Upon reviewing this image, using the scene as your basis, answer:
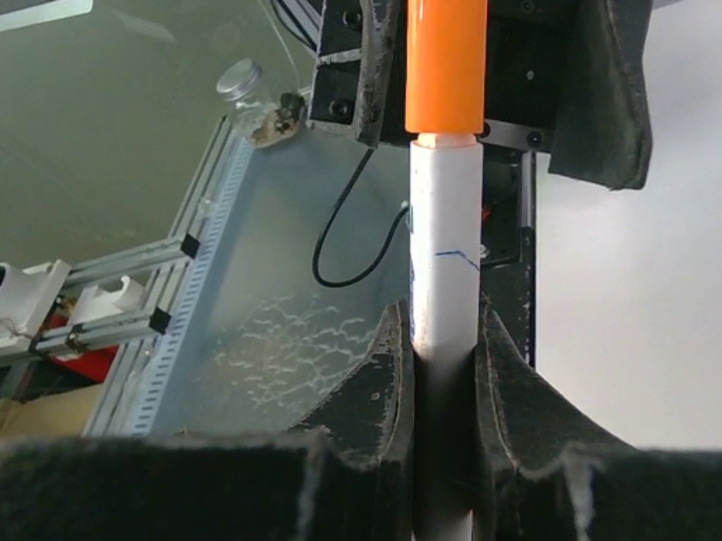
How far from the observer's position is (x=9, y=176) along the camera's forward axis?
1.718 metres

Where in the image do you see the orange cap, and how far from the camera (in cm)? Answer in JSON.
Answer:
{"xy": [447, 34], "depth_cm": 8.9}

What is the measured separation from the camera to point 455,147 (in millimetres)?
94

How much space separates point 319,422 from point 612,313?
47.3cm

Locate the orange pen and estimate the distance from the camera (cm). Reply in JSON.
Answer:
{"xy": [445, 235], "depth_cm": 9.9}

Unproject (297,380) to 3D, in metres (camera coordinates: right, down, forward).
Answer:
(-0.064, 0.116, 0.660)

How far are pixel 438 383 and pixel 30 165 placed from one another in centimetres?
182.1

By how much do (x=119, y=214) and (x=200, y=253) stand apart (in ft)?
3.360

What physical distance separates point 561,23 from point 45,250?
1.994m

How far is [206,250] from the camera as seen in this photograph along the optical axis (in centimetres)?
89.8

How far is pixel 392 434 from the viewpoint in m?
0.077

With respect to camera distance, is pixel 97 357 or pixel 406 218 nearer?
pixel 406 218

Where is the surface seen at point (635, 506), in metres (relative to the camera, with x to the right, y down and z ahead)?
(0.015, 0.013, 0.031)

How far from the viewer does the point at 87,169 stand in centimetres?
168.6

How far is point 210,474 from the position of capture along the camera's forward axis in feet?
0.115

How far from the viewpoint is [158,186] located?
68.11 inches

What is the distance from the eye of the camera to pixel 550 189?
0.612m

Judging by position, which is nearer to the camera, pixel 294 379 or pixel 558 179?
pixel 558 179

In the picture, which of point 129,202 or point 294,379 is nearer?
point 294,379
